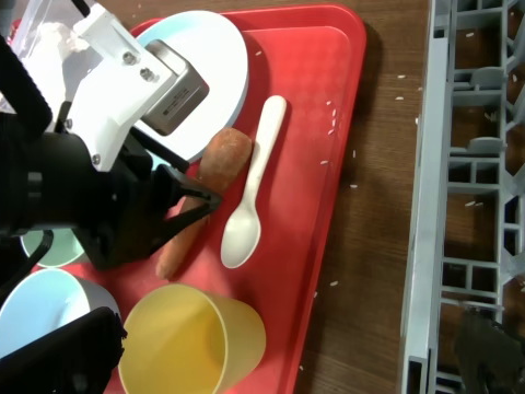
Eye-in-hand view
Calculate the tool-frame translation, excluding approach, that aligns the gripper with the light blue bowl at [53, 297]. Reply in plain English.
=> Aligning the claw with the light blue bowl at [53, 297] in the gripper's frame takes 21.9 centimeters left and 15.1 centimeters down.
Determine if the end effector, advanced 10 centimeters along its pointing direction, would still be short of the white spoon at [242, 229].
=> Yes.
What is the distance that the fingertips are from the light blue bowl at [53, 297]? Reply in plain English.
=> The straight-line distance between the gripper tips and the light blue bowl at [53, 297] is 32.5 centimeters.
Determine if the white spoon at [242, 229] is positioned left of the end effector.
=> Yes.
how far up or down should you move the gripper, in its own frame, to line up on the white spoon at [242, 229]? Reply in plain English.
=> The up/down offset of the white spoon at [242, 229] from the tool axis, in the gripper frame, is 7.7 centimeters down.
